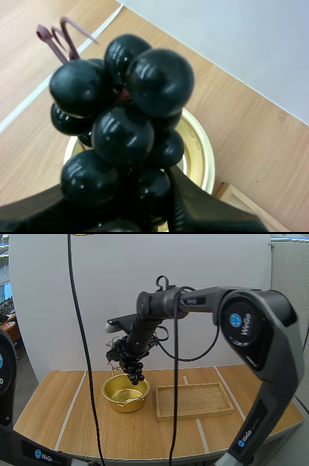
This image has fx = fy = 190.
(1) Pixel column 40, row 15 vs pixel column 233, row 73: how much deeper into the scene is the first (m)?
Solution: 0.049 m.
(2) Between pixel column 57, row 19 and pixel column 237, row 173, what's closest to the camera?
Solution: Pixel column 237, row 173.
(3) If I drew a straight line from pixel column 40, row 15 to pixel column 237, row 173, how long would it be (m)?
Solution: 0.438 m.
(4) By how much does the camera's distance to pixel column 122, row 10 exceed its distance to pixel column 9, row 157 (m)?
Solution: 0.067 m.
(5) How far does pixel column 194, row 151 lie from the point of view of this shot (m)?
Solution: 0.208 m.
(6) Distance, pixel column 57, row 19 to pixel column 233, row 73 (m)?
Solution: 0.332 m.
